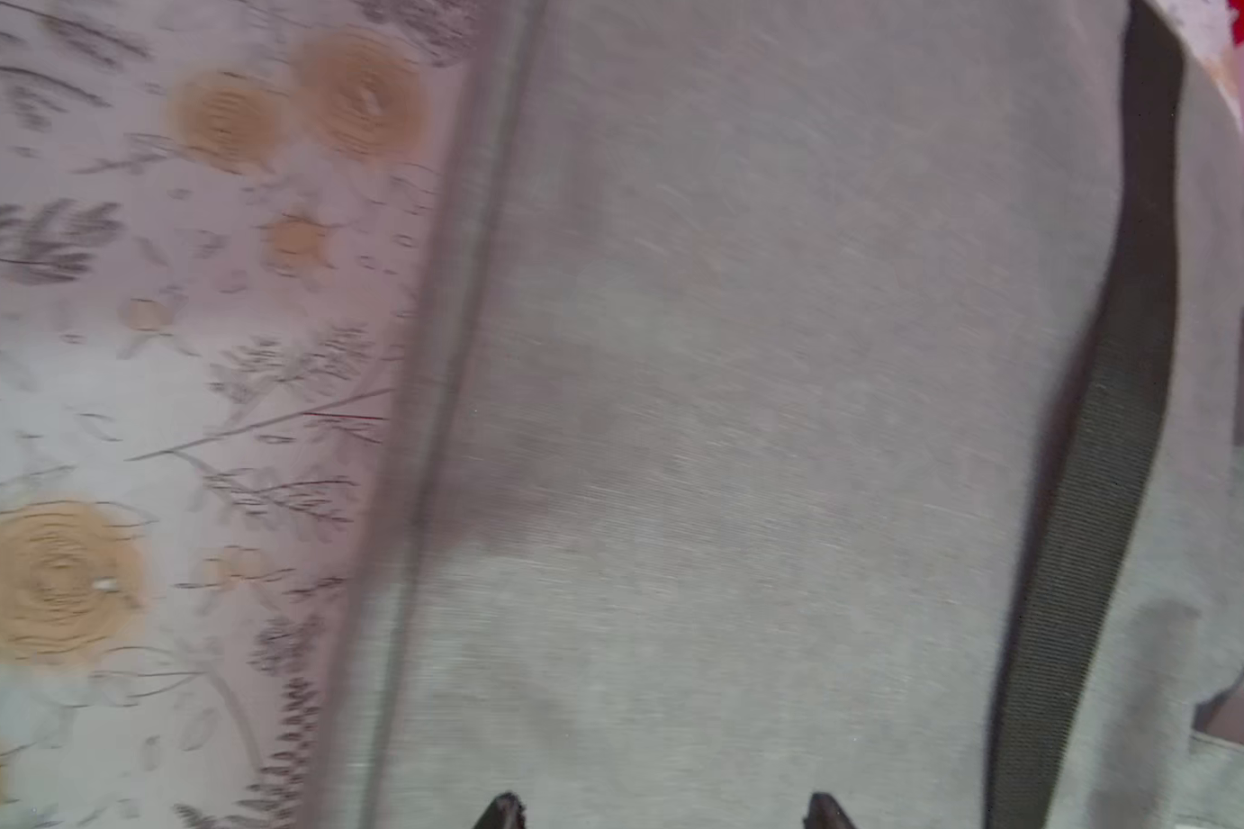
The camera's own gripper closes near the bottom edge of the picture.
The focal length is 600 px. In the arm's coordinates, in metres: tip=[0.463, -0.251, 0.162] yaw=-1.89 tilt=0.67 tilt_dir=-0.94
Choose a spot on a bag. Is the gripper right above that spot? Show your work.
Bag: at (851, 418)
Going straight down, the gripper lands at: (585, 719)
Gap right in the picture ≈ 0.070 m
Gap up in the picture ≈ 0.067 m
Picture right, in the arm's axes = (cos(yaw), sin(yaw)) = (cos(-1.89), sin(-1.89)) = (-0.314, -0.949)
Picture up, in the arm's axes = (-sin(yaw), cos(yaw)) = (0.949, -0.314)
Move = gap right × picture right + gap up × picture up = 0.070 × (-0.314, -0.949) + 0.067 × (0.949, -0.314) = (0.042, -0.087) m
Target = tip + move = (0.463, -0.251) + (0.042, -0.087) = (0.505, -0.338) m
Distance to move = √(0.042² + (-0.087)²) = 0.097 m
Lined up (within 0.02 m)? 0.097 ≥ 0.02, so no
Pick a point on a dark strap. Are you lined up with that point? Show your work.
Dark strap: at (1061, 598)
Going straight down, the gripper lands at: (585, 719)
Gap right in the picture ≈ 0.161 m
Gap up in the picture ≈ 0.017 m
Picture right, in the arm's axes = (cos(yaw), sin(yaw)) = (cos(-1.89), sin(-1.89)) = (-0.314, -0.949)
Picture up, in the arm's axes = (-sin(yaw), cos(yaw)) = (0.949, -0.314)
Move = gap right × picture right + gap up × picture up = 0.161 × (-0.314, -0.949) + 0.017 × (0.949, -0.314) = (-0.034, -0.158) m
Target = tip + move = (0.463, -0.251) + (-0.034, -0.158) = (0.429, -0.409) m
Distance to move = √((-0.034)² + (-0.158)²) = 0.162 m
Lined up (within 0.02 m)? 0.162 ≥ 0.02, so no
